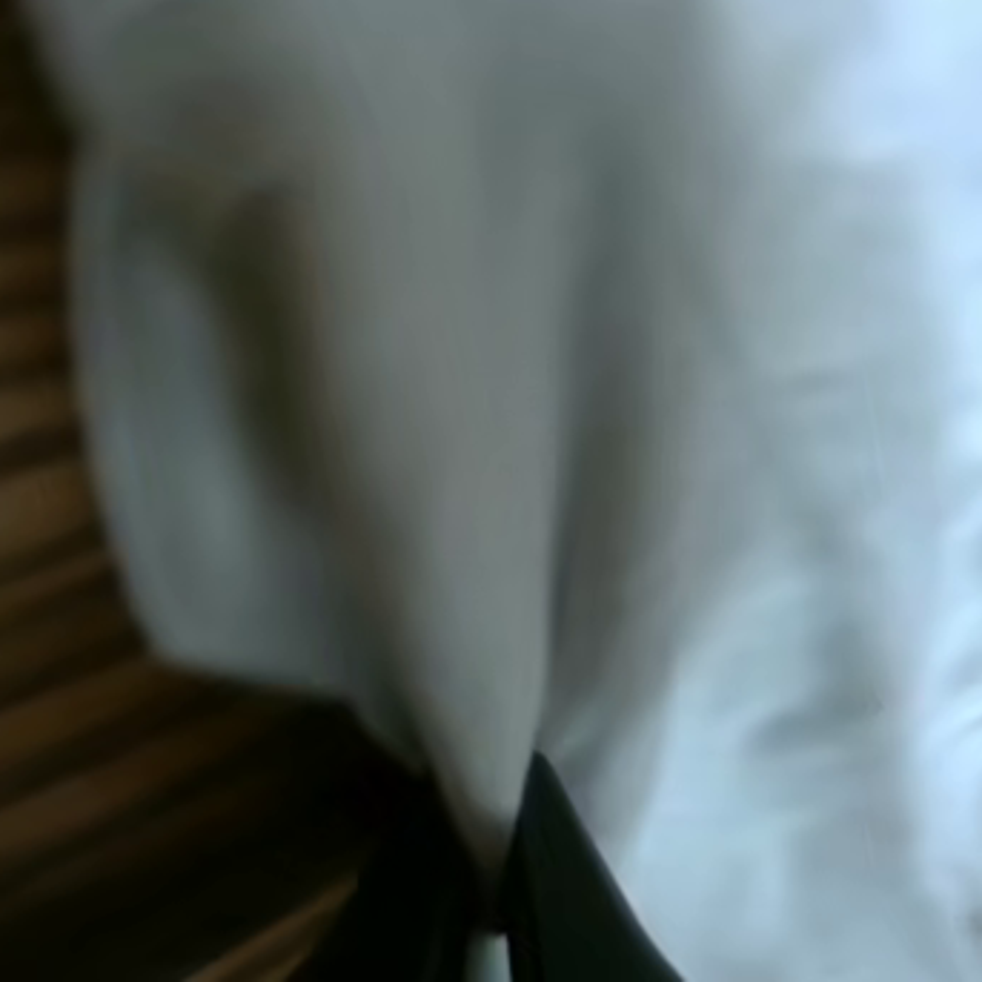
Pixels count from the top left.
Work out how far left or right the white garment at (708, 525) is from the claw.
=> Right: 2.8 cm
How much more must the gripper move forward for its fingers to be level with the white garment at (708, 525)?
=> 3.1 cm
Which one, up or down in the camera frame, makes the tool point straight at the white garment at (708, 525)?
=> Up
